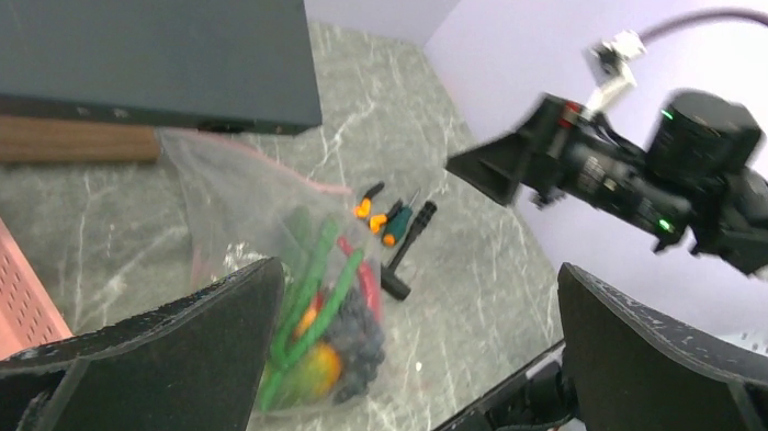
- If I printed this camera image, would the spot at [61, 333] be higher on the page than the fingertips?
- no
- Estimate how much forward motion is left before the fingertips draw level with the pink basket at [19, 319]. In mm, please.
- about 76 mm
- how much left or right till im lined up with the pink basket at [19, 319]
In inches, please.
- left 12.1 in
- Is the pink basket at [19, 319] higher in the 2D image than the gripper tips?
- no
